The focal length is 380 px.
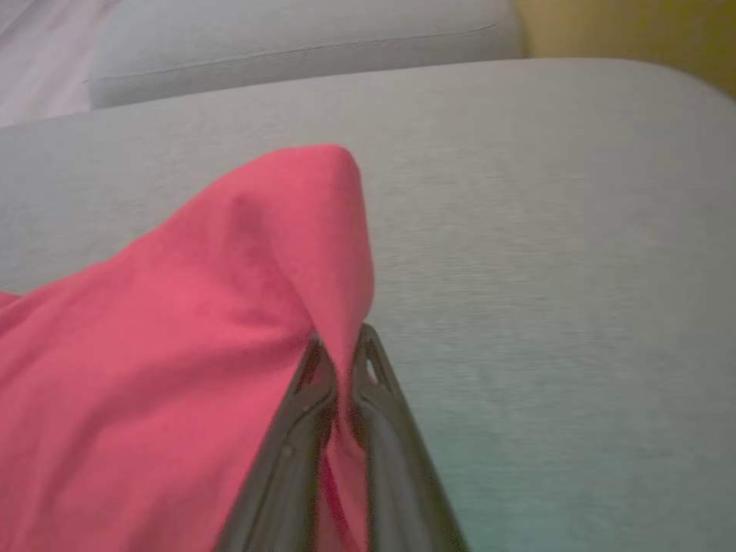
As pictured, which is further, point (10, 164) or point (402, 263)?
point (10, 164)

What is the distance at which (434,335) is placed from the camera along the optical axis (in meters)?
0.171

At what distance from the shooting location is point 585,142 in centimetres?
25.3

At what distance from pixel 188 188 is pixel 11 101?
4.704 ft

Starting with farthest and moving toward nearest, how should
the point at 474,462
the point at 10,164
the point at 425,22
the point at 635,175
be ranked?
the point at 425,22 → the point at 10,164 → the point at 635,175 → the point at 474,462

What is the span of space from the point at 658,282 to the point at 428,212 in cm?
11.6

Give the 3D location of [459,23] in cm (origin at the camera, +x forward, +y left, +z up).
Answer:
(44.6, -10.1, 28.1)

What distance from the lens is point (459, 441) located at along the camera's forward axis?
0.146 m

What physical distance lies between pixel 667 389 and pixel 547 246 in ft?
0.267

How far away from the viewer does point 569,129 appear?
26.2 cm

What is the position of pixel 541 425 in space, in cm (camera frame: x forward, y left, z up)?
(15.0, -6.9, -6.0)

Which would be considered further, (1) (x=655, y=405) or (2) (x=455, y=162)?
(2) (x=455, y=162)

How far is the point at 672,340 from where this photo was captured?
0.171 meters

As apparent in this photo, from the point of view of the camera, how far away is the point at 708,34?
399 mm

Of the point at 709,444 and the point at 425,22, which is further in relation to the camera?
the point at 425,22

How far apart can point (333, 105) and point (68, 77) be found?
138.7 cm

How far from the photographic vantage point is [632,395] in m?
0.157

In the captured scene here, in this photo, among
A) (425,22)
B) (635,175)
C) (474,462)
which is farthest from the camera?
(425,22)

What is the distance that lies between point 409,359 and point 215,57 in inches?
17.05

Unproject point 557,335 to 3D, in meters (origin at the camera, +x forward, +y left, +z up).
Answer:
(0.172, -0.084, -0.027)

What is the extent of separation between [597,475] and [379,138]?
218 mm

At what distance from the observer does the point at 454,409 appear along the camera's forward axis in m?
0.153

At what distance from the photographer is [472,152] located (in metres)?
0.246
